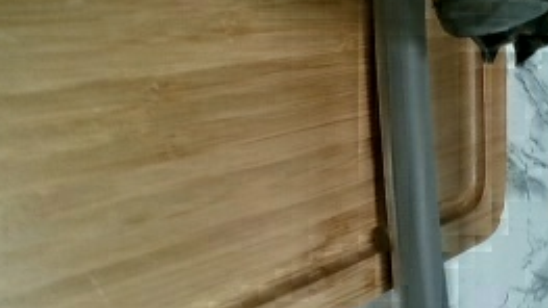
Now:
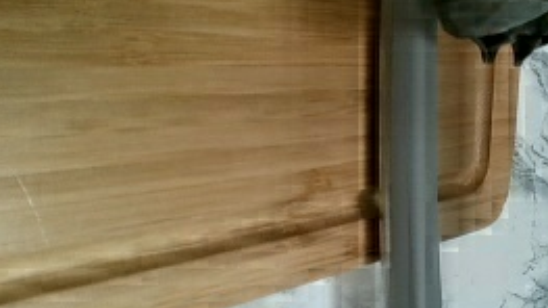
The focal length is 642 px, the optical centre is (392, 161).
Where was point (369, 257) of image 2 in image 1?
[385, 286]
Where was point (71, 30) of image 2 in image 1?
[119, 138]
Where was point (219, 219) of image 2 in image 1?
[256, 276]
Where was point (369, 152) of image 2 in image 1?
[379, 193]
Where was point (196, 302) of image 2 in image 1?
out of view
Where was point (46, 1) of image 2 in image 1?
[96, 118]
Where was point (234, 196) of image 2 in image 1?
[267, 254]
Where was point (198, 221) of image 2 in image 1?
[239, 281]
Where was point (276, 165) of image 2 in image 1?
[300, 220]
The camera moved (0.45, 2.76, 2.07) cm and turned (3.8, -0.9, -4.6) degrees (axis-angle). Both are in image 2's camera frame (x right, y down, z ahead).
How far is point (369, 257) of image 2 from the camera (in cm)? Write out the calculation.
Match in image 1: (385, 286)
Lens distortion: small
With the camera's turn undone = (385, 286) rotated by (-3.8, 0.9, 4.6) degrees = (383, 330)
Parallax in y = 330 - 257 = 73 px
Pixels from centre = 330 - 161 = 169 px
Depth = (focal length * move down - pixels from centre * move ahead) / parallax = (642 * 2.76 - 169 * 2.07) / 73 = (1771.92 - 349.83) / 73 = 1422.09 / 73 = 19.5 cm
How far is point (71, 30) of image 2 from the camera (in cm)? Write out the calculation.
Match in image 1: (119, 138)
Lens distortion: small
With the camera's turn undone = (119, 138) rotated by (-3.8, 0.9, 4.6) degrees = (132, 159)
Parallax in y = 159 - 30 = 129 px
Pixels from centre = 159 - 161 = -2 px
Depth = (focal length * move down - pixels from centre * move ahead) / parallax = (642 * 2.76 - (-2) * 2.07) / 129 = (1771.92 - (-4.14)) / 129 = 1776.06 / 129 = 13.8 cm
